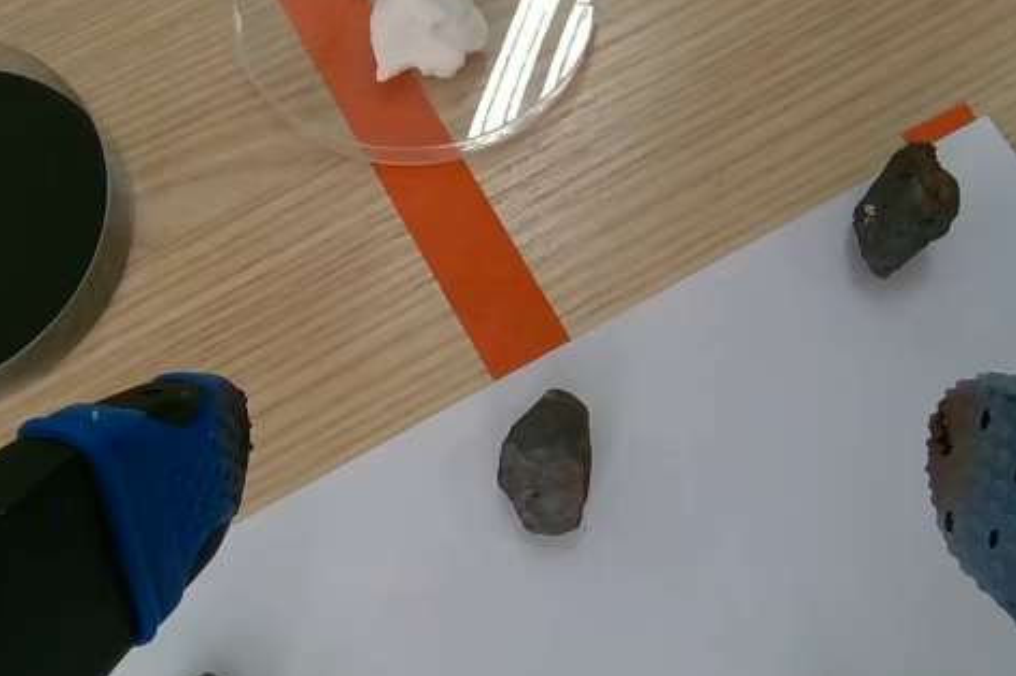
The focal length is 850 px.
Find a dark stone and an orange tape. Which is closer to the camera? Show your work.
Dark stone: at (543, 459), depth ≈ 16.1 cm
Orange tape: at (500, 306), depth ≈ 19.5 cm
Comparison: 16.1 < 19.5
Answer: dark stone
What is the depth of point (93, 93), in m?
0.207
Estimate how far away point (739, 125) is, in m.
0.205
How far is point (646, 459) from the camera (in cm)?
18.7
